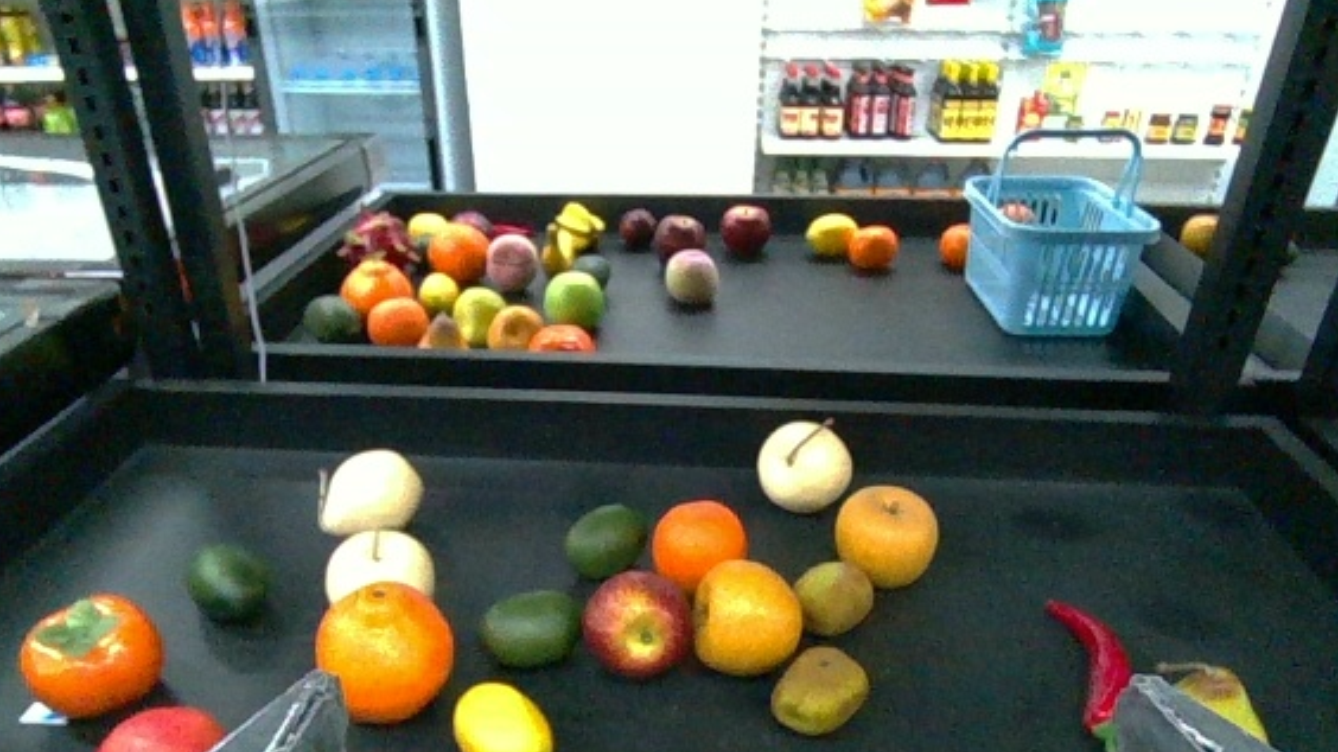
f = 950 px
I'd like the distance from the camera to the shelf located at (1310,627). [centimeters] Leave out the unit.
78.8
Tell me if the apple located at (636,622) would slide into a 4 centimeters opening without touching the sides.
no
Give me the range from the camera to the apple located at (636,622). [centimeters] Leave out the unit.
70.2
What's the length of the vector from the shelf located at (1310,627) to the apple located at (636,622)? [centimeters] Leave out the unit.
57.3
